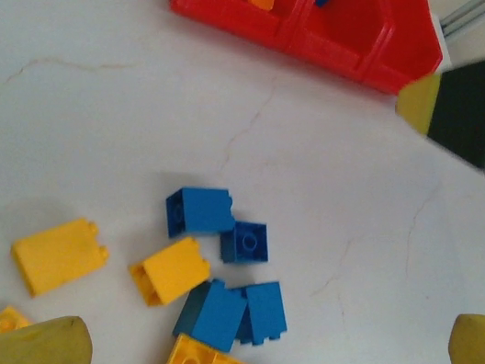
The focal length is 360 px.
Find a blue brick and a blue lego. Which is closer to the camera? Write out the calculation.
Blue brick: pixel (242, 245), depth ~ 28.3 cm
Blue lego: pixel (196, 210), depth ~ 25.6 cm
Compare the depths: 25.6 < 28.3
Answer: blue lego
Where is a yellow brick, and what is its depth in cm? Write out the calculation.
Location: (51, 257)
Edge pixels: (50, 229), (72, 281)
Size in pixels = sqrt((72 - 50)**2 + (281 - 229)**2) = 56 px
Actual size ~ 3.1 cm
Depth = focal length * actual size / size in pixels = 360 * 3.1 / 56 = 19.9 cm
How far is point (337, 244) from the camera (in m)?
0.379
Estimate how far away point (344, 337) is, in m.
0.350
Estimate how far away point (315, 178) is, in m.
0.385
